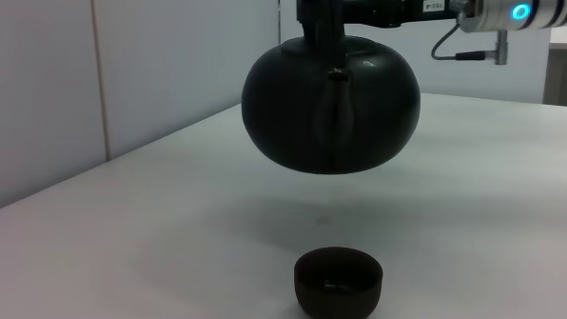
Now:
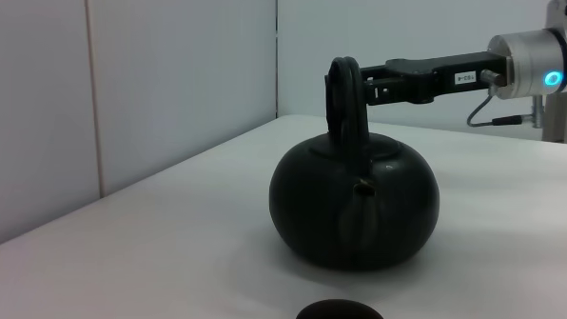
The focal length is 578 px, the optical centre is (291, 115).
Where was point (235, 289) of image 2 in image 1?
[238, 242]
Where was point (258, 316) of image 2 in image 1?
[260, 266]
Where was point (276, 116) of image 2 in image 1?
hidden
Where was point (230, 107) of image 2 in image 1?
[233, 73]
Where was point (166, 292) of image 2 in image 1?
[171, 245]
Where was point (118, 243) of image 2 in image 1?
[125, 201]
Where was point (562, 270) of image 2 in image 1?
[557, 223]
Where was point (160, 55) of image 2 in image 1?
[162, 21]
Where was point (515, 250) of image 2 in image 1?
[511, 205]
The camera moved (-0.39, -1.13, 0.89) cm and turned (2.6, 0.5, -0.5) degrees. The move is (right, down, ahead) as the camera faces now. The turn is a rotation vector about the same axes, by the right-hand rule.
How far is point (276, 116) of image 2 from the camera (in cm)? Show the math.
Same point in image 1: hidden, so can't triangulate
Depth ≈ 95.3 cm
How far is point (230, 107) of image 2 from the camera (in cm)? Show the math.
Same point in image 1: (233, 73)
Lens distortion: small
Corrected for the turn = (233, 73) rotated by (-2.6, -0.5, 0.5) degrees = (228, 99)
Shift in y = 99 - 107 = -8 px, too small to triangulate
Depth ≈ 80.7 cm
